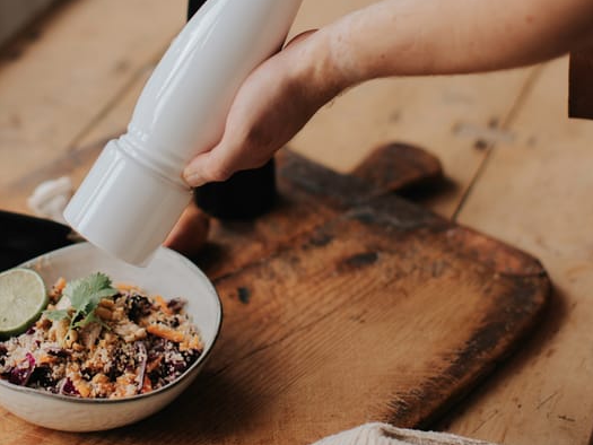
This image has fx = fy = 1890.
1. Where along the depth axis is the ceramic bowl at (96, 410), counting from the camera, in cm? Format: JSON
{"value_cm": 119.5}
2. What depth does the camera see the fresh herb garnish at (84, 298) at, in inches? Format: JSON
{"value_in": 49.0}
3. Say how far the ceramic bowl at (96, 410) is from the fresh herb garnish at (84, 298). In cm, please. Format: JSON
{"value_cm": 8.3}
